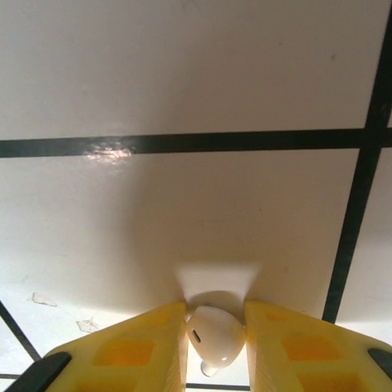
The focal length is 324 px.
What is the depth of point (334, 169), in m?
0.063
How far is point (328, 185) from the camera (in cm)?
6.5
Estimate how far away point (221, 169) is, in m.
0.065
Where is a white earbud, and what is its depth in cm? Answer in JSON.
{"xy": [213, 334], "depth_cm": 8.6}
